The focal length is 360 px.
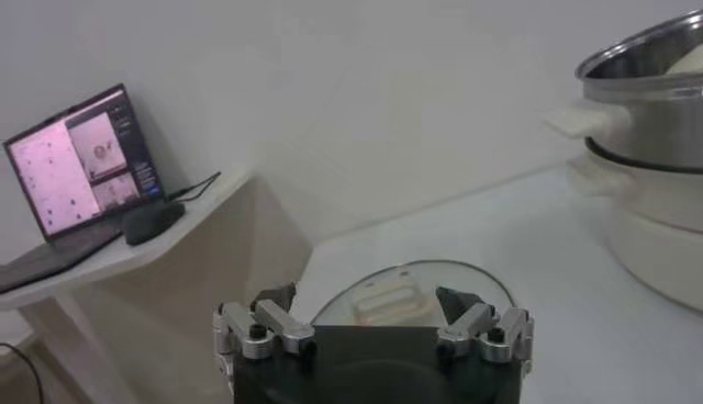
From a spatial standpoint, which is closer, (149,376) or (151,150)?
(151,150)

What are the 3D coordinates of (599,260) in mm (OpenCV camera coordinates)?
(292, 68, 424)

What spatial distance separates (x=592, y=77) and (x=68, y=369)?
42.96 inches

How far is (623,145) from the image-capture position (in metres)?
0.307

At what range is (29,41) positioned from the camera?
27.71 inches

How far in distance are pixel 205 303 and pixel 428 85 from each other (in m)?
0.726

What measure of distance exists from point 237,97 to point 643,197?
0.644 m

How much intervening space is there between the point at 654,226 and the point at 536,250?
173 mm

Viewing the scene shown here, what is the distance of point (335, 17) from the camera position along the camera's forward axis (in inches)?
24.44

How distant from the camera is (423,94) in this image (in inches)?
25.69

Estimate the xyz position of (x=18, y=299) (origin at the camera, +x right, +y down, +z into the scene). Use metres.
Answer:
(-0.477, 0.136, 0.509)

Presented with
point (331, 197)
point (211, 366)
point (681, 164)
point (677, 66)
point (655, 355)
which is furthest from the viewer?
point (211, 366)

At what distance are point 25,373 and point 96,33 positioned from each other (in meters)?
0.909

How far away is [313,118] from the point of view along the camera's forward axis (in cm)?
69.4

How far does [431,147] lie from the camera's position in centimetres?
68.7

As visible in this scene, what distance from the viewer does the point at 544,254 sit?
0.474 meters

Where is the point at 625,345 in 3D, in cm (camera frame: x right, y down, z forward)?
(24.7, 12.8, 32.4)

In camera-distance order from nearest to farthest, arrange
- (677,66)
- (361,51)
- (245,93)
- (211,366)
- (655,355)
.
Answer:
1. (655,355)
2. (677,66)
3. (361,51)
4. (245,93)
5. (211,366)

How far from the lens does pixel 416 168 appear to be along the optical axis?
0.707m

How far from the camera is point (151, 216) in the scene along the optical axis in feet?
1.671

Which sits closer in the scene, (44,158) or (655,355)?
(655,355)

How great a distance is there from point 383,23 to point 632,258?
0.499 m

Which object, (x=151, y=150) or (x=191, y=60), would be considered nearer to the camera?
(x=191, y=60)
